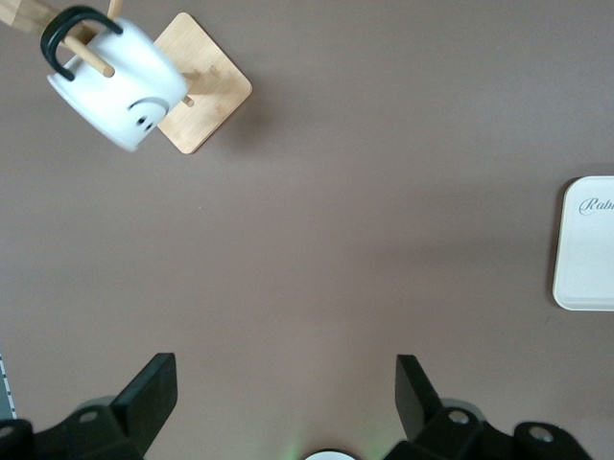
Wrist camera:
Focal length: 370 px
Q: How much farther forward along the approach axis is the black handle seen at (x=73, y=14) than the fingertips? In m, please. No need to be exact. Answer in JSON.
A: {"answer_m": 0.15}
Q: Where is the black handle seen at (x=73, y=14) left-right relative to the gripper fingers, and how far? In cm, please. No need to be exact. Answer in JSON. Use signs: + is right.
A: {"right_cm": -18}
